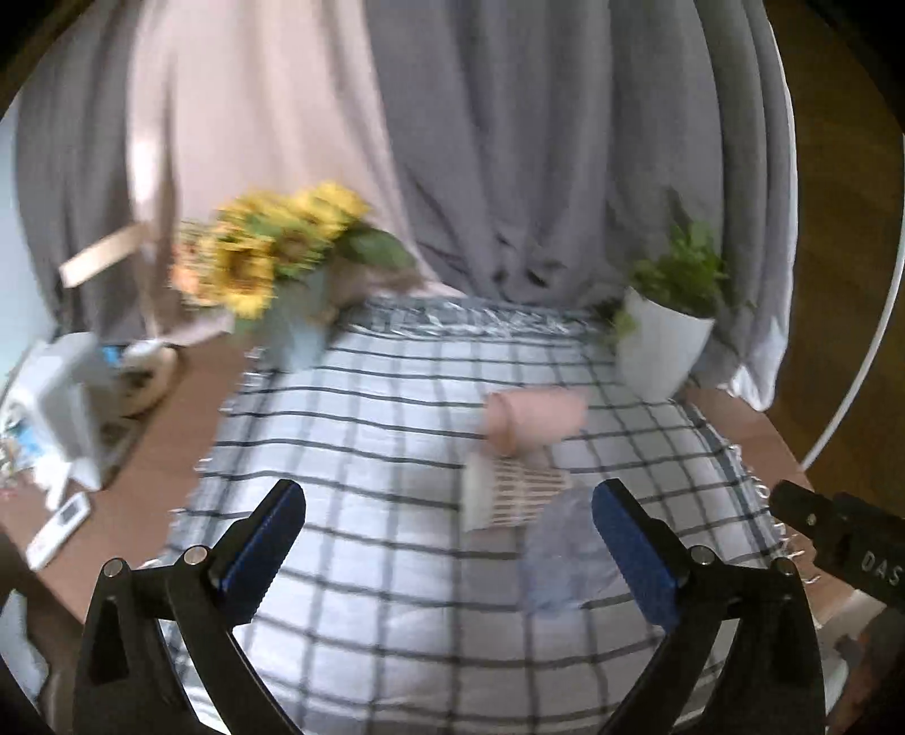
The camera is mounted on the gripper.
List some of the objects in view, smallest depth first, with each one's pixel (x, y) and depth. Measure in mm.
- checkered tablecloth: [382, 615], 242 mm
- white woven cup: [498, 492], 282 mm
- yellow sunflower bouquet: [236, 262], 331 mm
- pink cup: [522, 420], 353 mm
- green potted plant: [665, 321], 391 mm
- white plant pot: [656, 358], 431 mm
- gray flower vase: [296, 325], 455 mm

